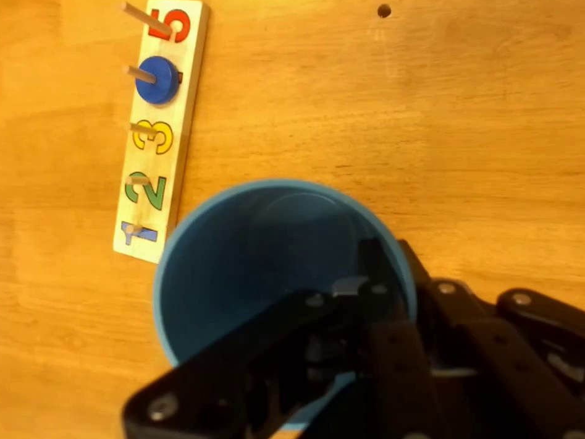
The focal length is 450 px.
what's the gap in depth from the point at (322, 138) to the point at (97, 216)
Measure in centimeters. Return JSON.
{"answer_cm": 9.4}
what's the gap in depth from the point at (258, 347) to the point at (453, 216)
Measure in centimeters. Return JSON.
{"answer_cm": 20.2}
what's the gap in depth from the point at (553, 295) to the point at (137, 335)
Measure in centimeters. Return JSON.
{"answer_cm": 14.0}
